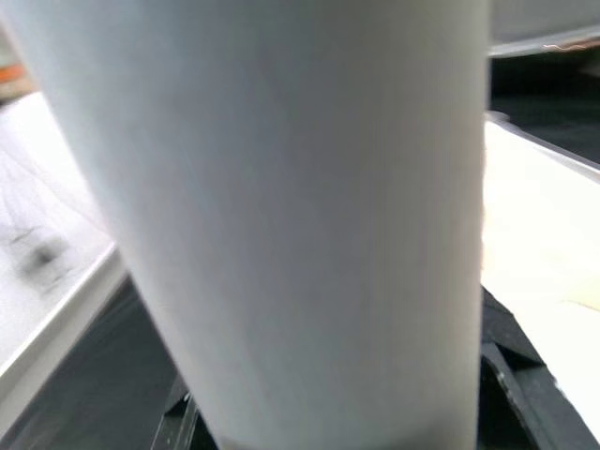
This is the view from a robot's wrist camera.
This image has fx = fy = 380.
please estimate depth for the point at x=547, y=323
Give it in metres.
0.26 metres
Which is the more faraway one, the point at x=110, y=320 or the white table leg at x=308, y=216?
The point at x=110, y=320
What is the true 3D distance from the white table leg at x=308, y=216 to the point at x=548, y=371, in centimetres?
5 centimetres
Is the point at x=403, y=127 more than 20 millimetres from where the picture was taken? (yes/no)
Yes
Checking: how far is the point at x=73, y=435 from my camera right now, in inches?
11 inches
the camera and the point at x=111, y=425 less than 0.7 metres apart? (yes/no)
Yes
